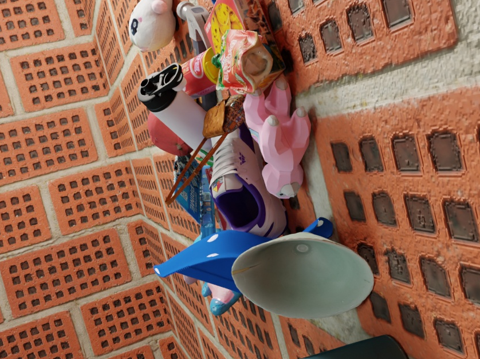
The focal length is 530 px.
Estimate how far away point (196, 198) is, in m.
1.079
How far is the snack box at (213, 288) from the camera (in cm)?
106.4
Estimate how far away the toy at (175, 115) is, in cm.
108.7
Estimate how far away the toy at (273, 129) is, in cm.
73.0
